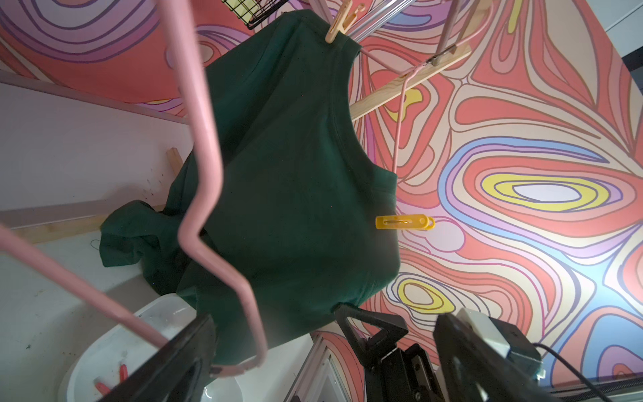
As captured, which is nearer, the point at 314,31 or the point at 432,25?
the point at 314,31

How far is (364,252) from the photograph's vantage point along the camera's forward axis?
0.244 m

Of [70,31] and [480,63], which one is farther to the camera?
[480,63]

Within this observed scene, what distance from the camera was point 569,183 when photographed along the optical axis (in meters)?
0.511

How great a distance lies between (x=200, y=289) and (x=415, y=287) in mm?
563

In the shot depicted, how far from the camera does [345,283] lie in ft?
0.791

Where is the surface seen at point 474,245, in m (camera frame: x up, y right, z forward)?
(-0.117, 0.395, 0.586)

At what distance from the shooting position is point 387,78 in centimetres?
64.1

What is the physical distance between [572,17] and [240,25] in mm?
723

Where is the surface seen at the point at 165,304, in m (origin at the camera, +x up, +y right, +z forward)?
(-0.157, -0.248, 0.353)

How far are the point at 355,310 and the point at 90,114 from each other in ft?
1.861

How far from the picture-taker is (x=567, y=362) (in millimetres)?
542

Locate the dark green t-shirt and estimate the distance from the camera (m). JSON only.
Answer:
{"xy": [295, 175], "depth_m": 0.306}

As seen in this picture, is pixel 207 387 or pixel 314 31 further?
pixel 207 387

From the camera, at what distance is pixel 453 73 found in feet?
1.874

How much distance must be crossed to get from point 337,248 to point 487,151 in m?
0.516

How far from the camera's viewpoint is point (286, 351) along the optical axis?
596 millimetres

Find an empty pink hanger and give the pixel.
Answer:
[208, 175]

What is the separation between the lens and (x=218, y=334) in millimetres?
273

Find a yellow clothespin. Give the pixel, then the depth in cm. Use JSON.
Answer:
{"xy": [406, 221], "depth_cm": 21.9}
